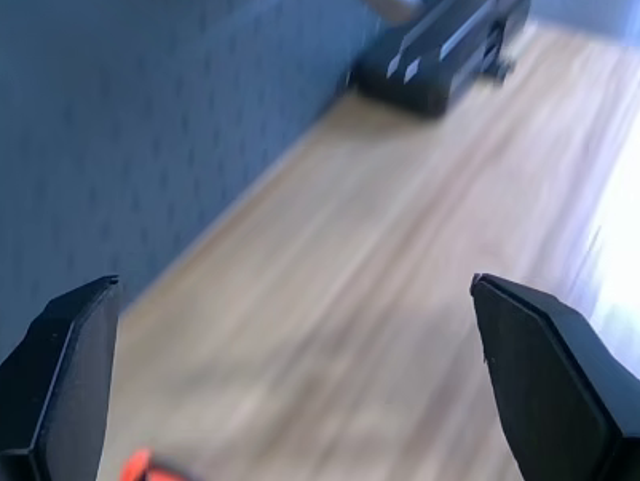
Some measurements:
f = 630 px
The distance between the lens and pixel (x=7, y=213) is 0.261 metres.
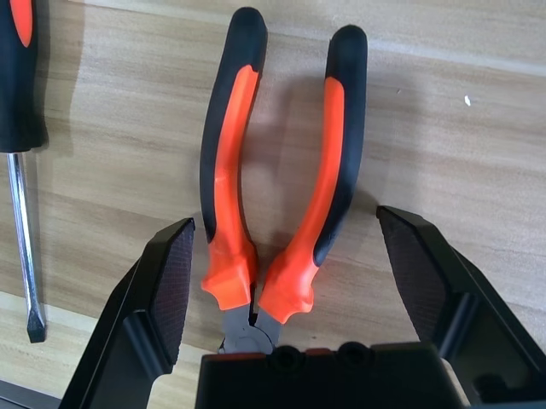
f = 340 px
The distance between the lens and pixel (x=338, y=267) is 0.137 metres.
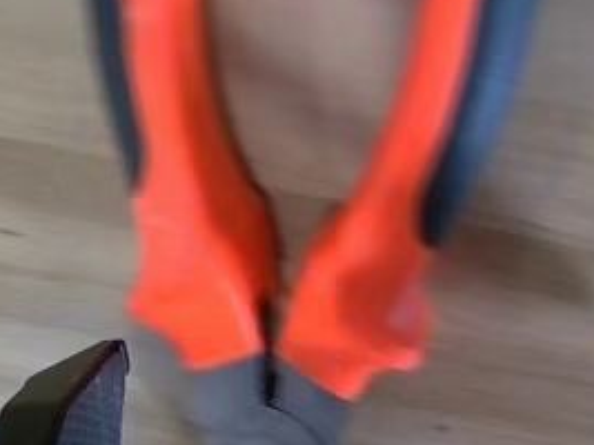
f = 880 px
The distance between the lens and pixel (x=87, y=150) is 0.141 metres.
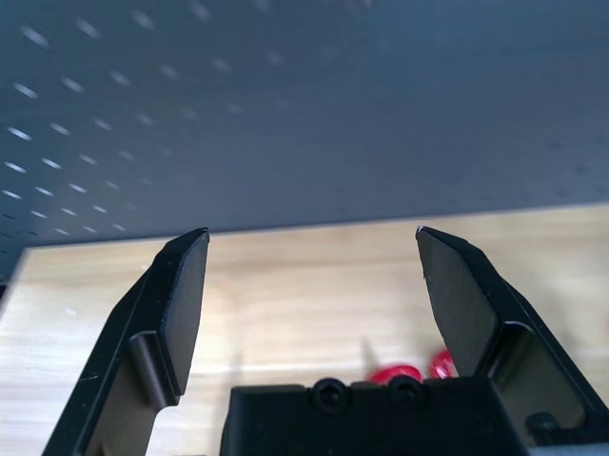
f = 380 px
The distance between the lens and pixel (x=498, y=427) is 0.057 metres.
